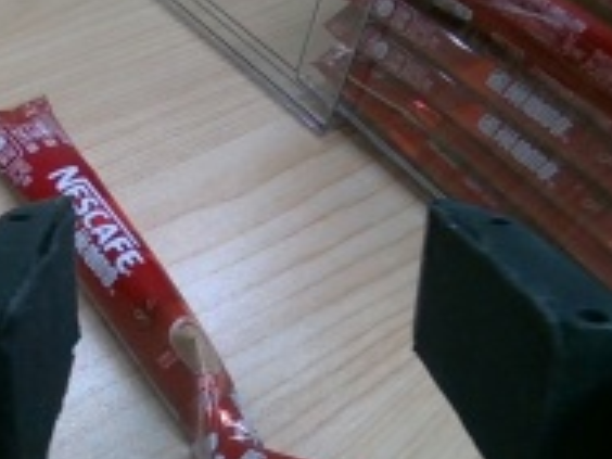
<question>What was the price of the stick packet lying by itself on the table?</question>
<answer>The photo can't tell us what that packet cost.</answer>
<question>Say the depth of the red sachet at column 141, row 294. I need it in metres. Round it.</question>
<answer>~0.15 metres</answer>
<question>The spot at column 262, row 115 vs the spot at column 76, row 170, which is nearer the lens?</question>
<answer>the spot at column 76, row 170</answer>
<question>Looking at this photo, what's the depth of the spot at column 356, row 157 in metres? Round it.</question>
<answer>~0.23 metres</answer>
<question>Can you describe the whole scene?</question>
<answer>A red Nescafe stick packet lies on a light wood-grain surface. At the upper right, more red stick packets are stacked in a clear plastic container. Two dark gripper fingers reach in from the left and right edges.</answer>
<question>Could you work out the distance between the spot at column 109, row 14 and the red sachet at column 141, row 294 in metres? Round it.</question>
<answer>~0.13 metres</answer>
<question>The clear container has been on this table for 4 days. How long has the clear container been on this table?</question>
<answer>4 days</answer>
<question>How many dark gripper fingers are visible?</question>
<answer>There are two dark gripper fingers visible.</answer>
